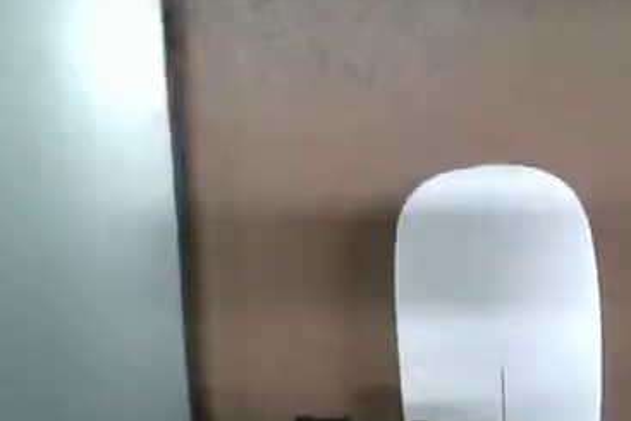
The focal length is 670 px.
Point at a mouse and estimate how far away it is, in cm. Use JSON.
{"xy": [497, 339], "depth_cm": 19.4}
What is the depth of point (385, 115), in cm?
19.9
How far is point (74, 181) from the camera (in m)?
0.194
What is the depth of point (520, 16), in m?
0.195
